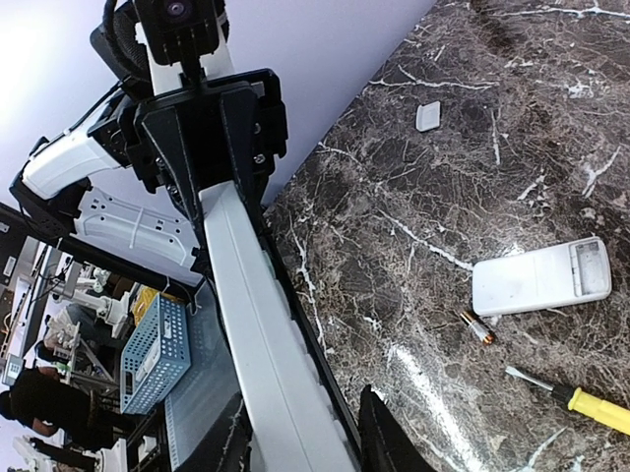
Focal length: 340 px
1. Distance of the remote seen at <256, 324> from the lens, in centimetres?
About 9.3 centimetres.
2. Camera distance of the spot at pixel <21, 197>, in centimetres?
About 33.3 centimetres.
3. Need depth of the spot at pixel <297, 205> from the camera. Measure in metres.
About 0.619 metres.
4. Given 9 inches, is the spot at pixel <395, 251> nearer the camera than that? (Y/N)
N.
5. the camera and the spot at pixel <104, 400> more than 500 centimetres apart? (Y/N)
N.
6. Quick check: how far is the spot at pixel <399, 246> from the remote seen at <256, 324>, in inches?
About 13.3 inches.
